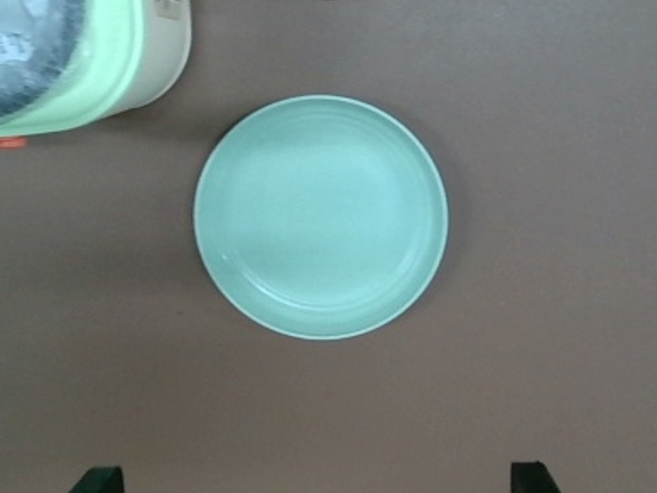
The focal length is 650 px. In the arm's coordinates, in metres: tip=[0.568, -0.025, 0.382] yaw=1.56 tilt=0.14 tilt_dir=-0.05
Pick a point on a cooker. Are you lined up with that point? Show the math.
Cooker: at (105, 14)
Spot straight below the gripper: (357, 174)
Error right in the image ≈ -0.120 m
Error up in the image ≈ 0.115 m
Image right, in the arm's axes = (cos(yaw), sin(yaw)) = (cos(1.56), sin(1.56)) = (0.011, 1.000)
Image up, in the arm's axes = (-sin(yaw), cos(yaw)) = (-1.000, 0.011)
Move = error right * image right + error up * image up = -0.120 * (0.011, 1.000) + 0.115 * (-1.000, 0.011) = (-0.116, -0.119) m
Goal = tip + move = (0.568, -0.025) + (-0.116, -0.119) = (0.452, -0.144) m
Length of the move = sqrt((-0.116)^2 + (-0.119)^2) = 0.166 m
Lined up (within 0.02 m)? 0.166 >= 0.02, so no
